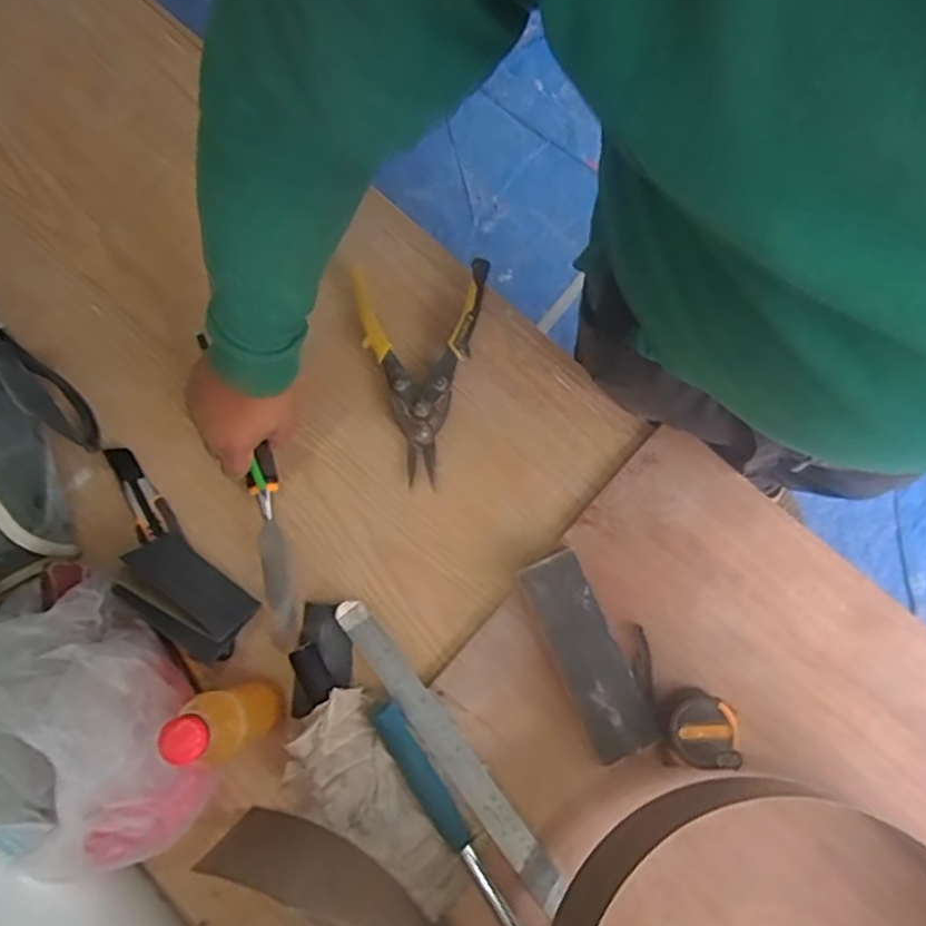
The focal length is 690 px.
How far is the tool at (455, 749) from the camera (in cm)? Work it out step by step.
Edges: (345, 601), (558, 908)
True span across the line of sight ≈ 32.8 cm
Span in the image = sqrt((558 - 345)^2 + (908 - 601)^2) = 374 px
Depth = focal length * true span / span in the image = 690 * 32.8 / 374 = 60.5 cm
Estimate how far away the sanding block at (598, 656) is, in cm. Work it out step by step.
Edges: (543, 558), (636, 754)
True span across the line of sight ≈ 19.4 cm
Span in the image = sqrt((636 - 543)^2 + (754 - 558)^2) = 217 px
Depth = focal length * true span / span in the image = 690 * 19.4 / 217 = 61.7 cm
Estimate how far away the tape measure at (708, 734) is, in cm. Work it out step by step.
Edges: (702, 690), (702, 770)
True span across the line of sight ≈ 6.8 cm
Span in the image = 770 - 690 = 80 px
Depth = focal length * true span / span in the image = 690 * 6.8 / 80 = 58.6 cm
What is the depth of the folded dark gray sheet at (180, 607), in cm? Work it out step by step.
Edges: (122, 555), (233, 651)
True span across the line of sight ≈ 13.3 cm
Span in the image = sqrt((233 - 122)^2 + (651 - 555)^2) = 147 px
Depth = focal length * true span / span in the image = 690 * 13.3 / 147 = 62.4 cm
